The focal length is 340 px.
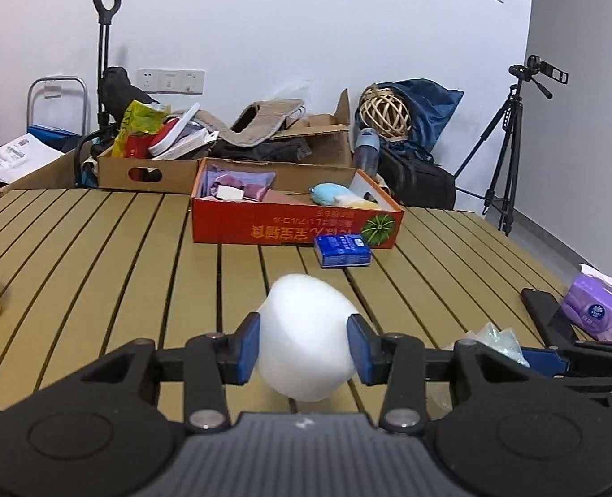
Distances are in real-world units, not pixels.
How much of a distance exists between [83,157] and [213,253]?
1.857 ft

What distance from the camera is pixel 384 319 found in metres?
0.393

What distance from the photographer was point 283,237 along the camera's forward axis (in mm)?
503

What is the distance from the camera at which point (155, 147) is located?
23.82 inches

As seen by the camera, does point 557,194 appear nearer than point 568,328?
No

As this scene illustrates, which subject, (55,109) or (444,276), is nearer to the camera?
(444,276)

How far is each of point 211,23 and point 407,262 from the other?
1.050 m

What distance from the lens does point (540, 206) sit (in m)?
2.134

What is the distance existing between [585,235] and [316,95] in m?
2.079

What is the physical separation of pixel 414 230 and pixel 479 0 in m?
1.231

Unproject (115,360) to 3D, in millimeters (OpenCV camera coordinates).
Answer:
(-55, 33, 82)

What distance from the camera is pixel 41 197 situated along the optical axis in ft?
1.764

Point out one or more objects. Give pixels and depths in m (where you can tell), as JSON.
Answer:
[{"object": "blue tissue pack", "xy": [343, 251], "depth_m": 0.479}, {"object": "orange cardboard box", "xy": [295, 227], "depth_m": 0.498}, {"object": "tripod", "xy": [505, 151]}, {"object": "white foam ball", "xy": [306, 335], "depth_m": 0.140}, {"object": "slatted table", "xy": [106, 263], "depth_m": 0.397}, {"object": "purple tissue pack", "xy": [597, 306]}]

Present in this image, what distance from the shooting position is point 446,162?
1382 millimetres

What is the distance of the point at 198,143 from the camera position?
2.023ft

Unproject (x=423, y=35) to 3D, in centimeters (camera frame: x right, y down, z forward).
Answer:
(47.2, -85.1, 108.5)

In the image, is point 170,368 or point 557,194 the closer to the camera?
point 170,368

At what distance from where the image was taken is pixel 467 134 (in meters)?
1.329
